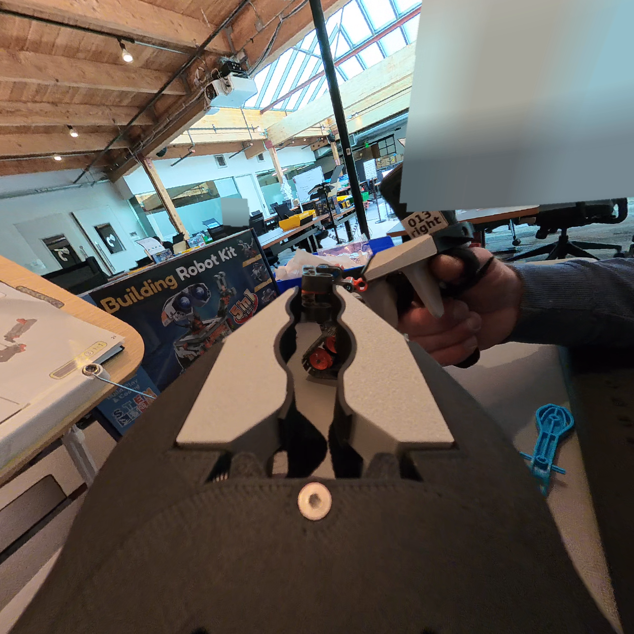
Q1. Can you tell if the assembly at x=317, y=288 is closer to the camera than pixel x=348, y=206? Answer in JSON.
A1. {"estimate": true}

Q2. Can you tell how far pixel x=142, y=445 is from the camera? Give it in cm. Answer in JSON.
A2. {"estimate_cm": 6.2}

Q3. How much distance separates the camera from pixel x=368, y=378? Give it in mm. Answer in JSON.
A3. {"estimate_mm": 80}

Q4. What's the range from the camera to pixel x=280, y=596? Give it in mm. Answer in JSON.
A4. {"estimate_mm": 39}

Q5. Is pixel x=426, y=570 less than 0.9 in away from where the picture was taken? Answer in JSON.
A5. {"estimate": false}

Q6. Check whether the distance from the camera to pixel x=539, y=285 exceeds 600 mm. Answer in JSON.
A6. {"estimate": false}

